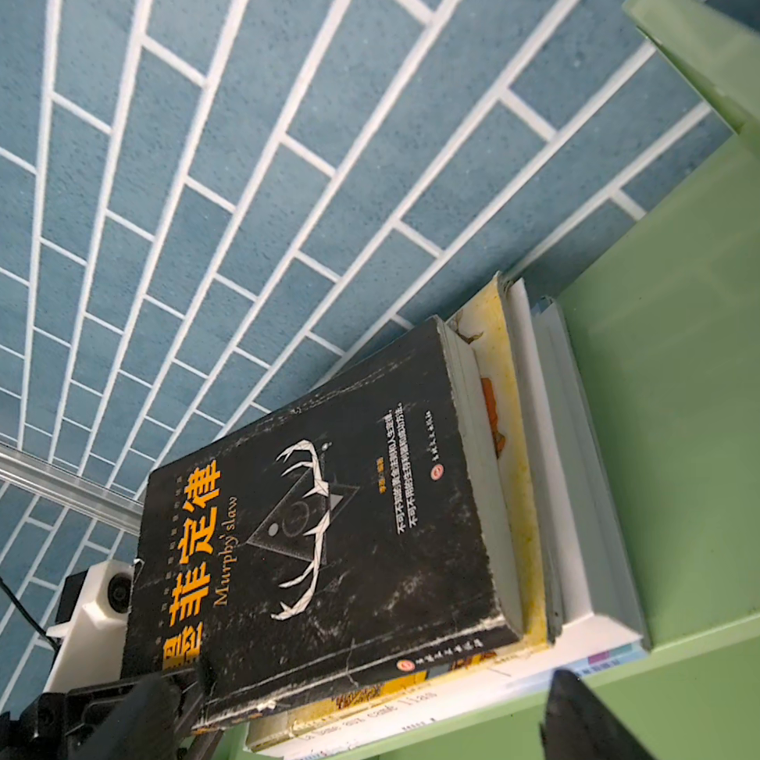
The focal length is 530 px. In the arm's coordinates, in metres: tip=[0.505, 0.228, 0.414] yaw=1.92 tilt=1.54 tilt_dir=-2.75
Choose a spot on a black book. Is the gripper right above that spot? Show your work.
Black book: at (315, 548)
Spot straight below the gripper: below the image
Gap right in the image ≈ -0.081 m
Gap up in the image ≈ 0.121 m
Image right, in the arm's axes = (cos(yaw), sin(yaw)) = (cos(1.92), sin(1.92)) = (-0.342, 0.940)
Image up, in the arm's axes = (-sin(yaw), cos(yaw)) = (-0.940, -0.342)
Move = gap right × image right + gap up × image up = -0.081 × (-0.342, 0.940) + 0.121 × (-0.940, -0.342) = (-0.086, -0.118) m
New position = tip + move = (0.505, 0.228) + (-0.086, -0.118) = (0.419, 0.110) m
Length of the move = √((-0.086)² + (-0.118)²) = 0.146 m
Lined up (within 0.02 m)? 0.146 ≥ 0.02, so no
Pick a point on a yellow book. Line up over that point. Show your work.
Yellow book: at (519, 476)
Spot straight below the gripper: below the image
Gap right in the image ≈ 0.004 m
Gap up in the image ≈ 0.113 m
Image right, in the arm's axes = (cos(yaw), sin(yaw)) = (cos(1.92), sin(1.92)) = (-0.342, 0.940)
Image up, in the arm's axes = (-sin(yaw), cos(yaw)) = (-0.940, -0.342)
Move = gap right × image right + gap up × image up = 0.004 × (-0.342, 0.940) + 0.113 × (-0.940, -0.342) = (-0.108, -0.035) m
New position = tip + move = (0.505, 0.228) + (-0.108, -0.035) = (0.397, 0.193) m
Length of the move = √((-0.108)² + (-0.035)²) = 0.114 m
Lined up to begin with (within 0.02 m)? 0.114 ≥ 0.02, so no
